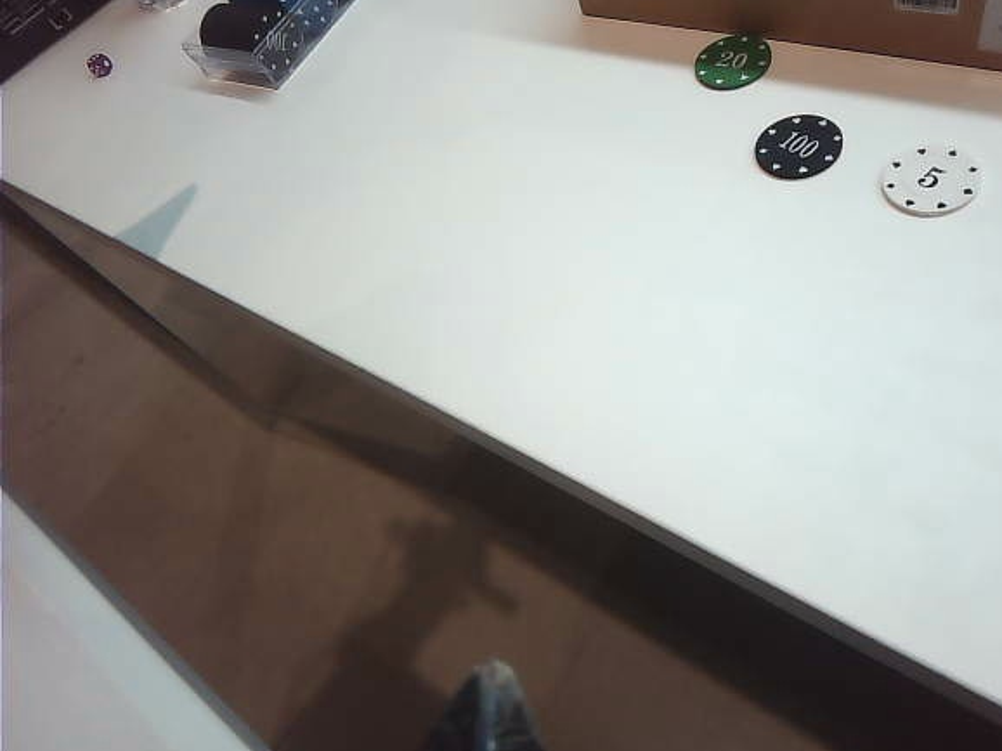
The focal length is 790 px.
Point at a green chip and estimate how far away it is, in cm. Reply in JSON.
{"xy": [730, 63], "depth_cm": 40.5}
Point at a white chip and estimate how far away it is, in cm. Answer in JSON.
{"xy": [933, 179], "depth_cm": 33.3}
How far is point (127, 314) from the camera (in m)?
1.51
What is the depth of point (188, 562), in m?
1.17
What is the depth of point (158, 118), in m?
0.54
